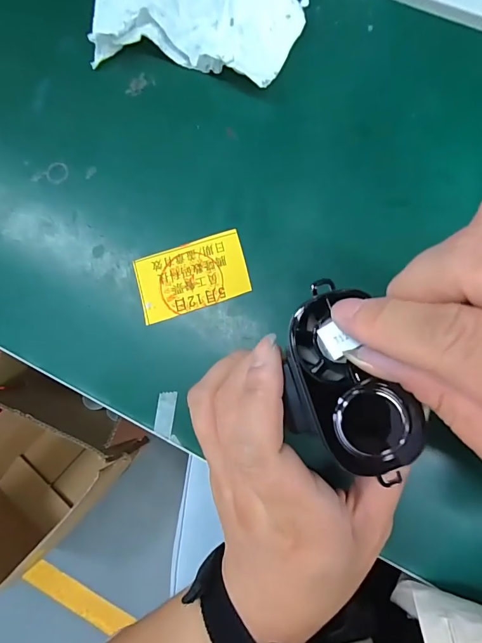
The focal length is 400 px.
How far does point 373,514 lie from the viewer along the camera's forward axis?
174 millimetres

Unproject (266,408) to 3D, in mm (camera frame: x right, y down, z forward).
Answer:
(9, 31, 144)

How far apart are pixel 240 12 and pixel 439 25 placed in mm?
118

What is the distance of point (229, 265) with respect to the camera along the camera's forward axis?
23.4 cm

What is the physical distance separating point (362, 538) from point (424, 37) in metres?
0.276

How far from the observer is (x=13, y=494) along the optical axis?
39.32 inches

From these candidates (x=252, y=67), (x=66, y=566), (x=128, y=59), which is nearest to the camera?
(x=252, y=67)

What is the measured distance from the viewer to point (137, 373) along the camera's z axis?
421mm

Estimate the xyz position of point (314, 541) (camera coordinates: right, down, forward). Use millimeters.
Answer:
(28, 83, 150)

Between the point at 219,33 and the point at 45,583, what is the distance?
1178 mm

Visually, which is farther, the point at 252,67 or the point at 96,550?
the point at 96,550

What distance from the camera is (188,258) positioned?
23.6 centimetres

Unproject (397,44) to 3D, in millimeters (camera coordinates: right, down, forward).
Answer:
(95, -167, 241)

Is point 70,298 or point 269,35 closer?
point 269,35

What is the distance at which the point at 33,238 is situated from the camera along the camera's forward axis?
31.6 cm

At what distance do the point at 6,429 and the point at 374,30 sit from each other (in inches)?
34.96

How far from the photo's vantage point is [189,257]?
9.29 inches

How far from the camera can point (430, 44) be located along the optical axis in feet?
0.781

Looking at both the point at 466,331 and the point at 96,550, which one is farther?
the point at 96,550

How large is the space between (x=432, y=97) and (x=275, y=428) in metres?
0.225

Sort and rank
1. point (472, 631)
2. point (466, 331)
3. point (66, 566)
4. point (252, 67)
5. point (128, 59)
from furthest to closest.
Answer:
1. point (66, 566)
2. point (128, 59)
3. point (252, 67)
4. point (472, 631)
5. point (466, 331)

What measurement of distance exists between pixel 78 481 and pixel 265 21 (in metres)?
1.061

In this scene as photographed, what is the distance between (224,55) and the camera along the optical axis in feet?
0.748
